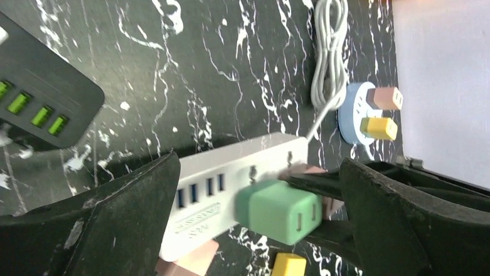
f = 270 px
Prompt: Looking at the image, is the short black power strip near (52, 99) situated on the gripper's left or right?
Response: left

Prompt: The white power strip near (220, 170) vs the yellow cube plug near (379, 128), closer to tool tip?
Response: white power strip

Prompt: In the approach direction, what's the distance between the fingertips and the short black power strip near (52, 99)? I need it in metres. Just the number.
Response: 0.033

